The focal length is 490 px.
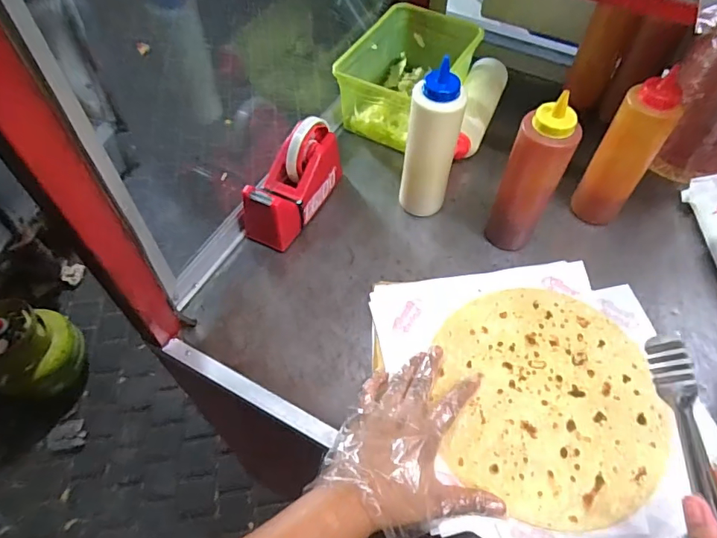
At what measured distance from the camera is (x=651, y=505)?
1.476ft

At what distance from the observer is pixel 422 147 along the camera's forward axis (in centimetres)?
55.5

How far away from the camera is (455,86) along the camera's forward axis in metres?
0.515

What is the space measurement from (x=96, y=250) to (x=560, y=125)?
437 millimetres

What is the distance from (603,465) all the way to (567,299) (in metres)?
0.184

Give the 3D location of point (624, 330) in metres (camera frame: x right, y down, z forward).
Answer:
(0.299, 0.069, 0.545)

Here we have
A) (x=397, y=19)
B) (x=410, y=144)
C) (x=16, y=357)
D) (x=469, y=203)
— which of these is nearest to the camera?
(x=410, y=144)

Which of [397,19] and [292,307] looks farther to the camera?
[397,19]

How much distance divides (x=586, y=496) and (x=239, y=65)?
75.1 centimetres

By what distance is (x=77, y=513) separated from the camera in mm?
1448

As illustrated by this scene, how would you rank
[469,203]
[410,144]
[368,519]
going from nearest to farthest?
[368,519], [410,144], [469,203]

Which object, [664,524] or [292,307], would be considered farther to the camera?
[292,307]

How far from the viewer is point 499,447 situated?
476 millimetres

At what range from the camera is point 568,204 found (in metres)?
0.665

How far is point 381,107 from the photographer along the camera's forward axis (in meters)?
0.728

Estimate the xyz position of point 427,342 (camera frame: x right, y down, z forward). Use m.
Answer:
(0.077, 0.082, 0.543)

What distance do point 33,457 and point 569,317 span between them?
5.512 ft

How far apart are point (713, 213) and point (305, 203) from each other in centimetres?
51.9

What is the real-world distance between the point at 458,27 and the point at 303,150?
1.220 ft

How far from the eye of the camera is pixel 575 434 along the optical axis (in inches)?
19.10

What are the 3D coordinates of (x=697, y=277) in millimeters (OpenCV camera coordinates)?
(430, 11, 616)

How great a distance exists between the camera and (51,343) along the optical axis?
4.895 ft

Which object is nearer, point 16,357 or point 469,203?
point 469,203
